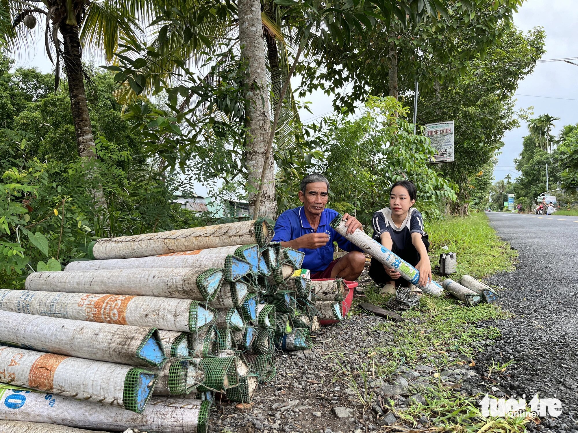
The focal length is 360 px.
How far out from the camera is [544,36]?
1148 cm

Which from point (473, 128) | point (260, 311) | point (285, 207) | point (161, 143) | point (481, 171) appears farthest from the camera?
point (481, 171)

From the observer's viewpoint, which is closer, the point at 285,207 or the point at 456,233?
the point at 285,207

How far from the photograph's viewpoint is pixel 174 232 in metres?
2.67

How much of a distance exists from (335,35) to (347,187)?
2.40 m

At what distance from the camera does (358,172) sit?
5273 millimetres

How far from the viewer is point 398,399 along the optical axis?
190cm

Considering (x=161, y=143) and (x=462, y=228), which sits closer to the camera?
(x=161, y=143)

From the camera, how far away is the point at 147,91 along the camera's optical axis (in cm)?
842

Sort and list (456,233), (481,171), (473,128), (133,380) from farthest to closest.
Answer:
(481,171)
(473,128)
(456,233)
(133,380)

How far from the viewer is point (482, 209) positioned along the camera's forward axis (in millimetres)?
36969

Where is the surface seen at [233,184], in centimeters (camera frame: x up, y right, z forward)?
(36, -62, 398)

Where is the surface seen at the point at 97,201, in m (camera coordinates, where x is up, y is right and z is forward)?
(0.15, -1.95, 3.61)

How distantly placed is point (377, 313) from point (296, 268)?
1.09 meters

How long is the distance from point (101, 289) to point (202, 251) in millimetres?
666

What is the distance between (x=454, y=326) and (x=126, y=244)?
105 inches

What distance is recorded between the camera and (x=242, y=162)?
419 centimetres

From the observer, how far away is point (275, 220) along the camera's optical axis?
4.20 metres

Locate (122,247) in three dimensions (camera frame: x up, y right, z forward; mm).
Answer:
(-245, -1303, 2785)

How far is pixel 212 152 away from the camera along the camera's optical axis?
3.84m

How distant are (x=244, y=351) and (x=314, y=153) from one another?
3306 millimetres

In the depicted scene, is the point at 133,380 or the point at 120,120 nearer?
the point at 133,380

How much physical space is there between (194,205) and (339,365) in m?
3.65
